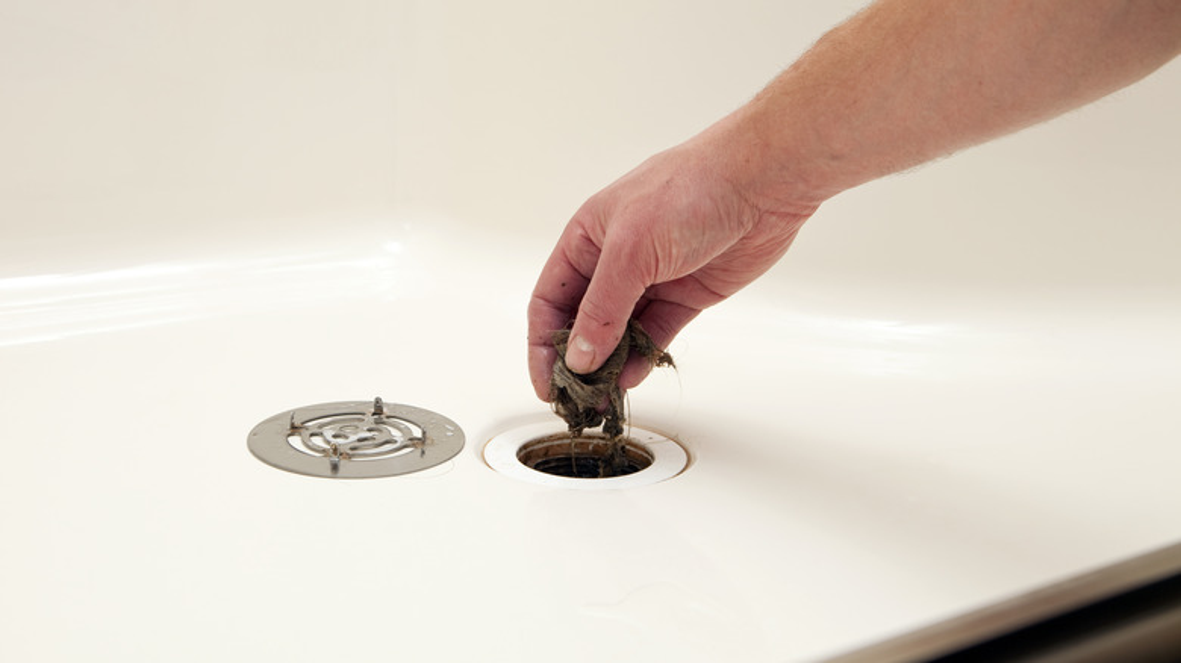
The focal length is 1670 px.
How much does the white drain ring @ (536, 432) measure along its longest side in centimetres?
10.3
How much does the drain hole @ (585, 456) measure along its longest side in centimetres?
7.2
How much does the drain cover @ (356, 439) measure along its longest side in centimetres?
10.8
